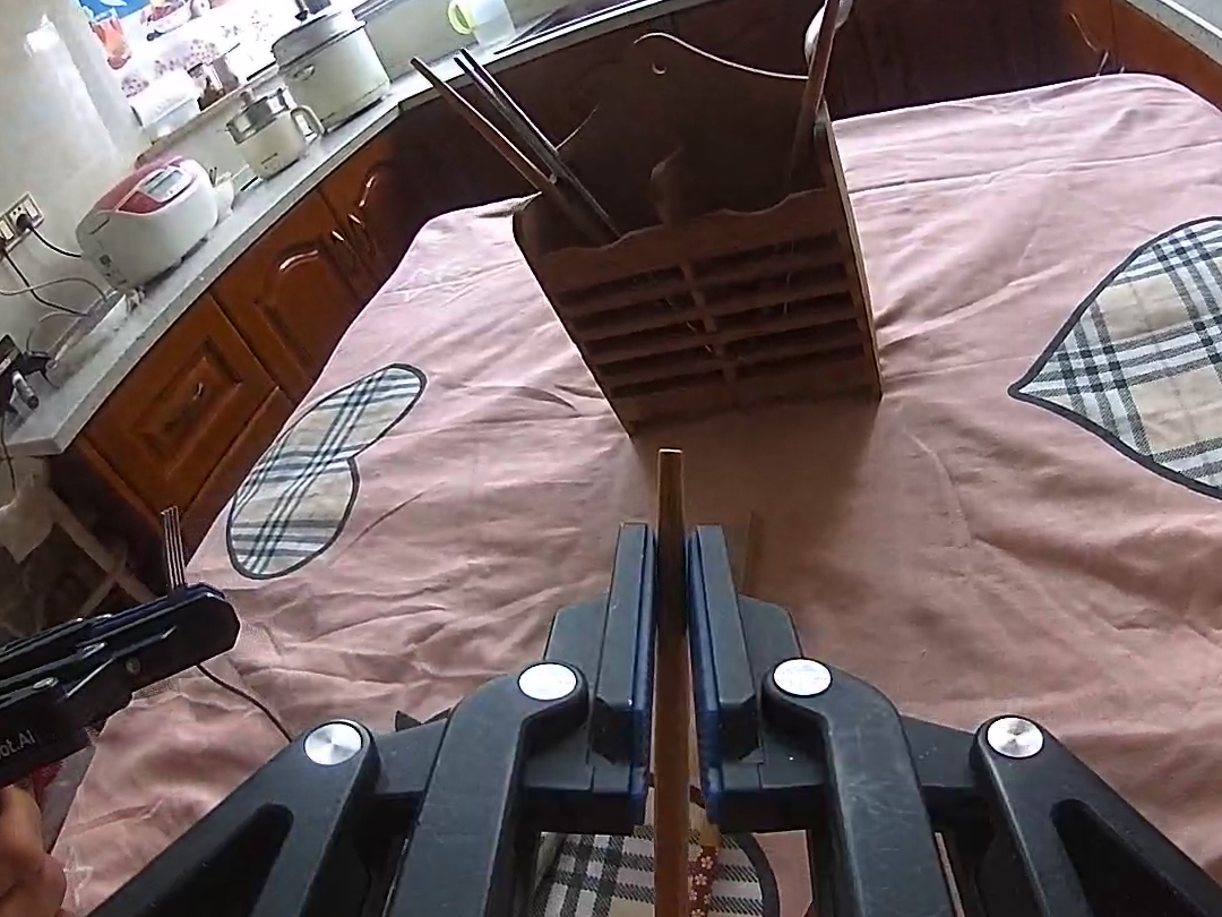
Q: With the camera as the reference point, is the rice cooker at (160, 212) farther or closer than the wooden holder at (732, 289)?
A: farther
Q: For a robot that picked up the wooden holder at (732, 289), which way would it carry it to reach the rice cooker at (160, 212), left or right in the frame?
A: left
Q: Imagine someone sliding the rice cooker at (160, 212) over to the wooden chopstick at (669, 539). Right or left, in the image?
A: right
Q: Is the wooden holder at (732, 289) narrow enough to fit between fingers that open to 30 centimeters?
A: Yes
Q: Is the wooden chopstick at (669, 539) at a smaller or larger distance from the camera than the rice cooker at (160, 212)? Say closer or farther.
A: closer
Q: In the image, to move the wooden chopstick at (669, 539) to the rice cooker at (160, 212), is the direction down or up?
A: up
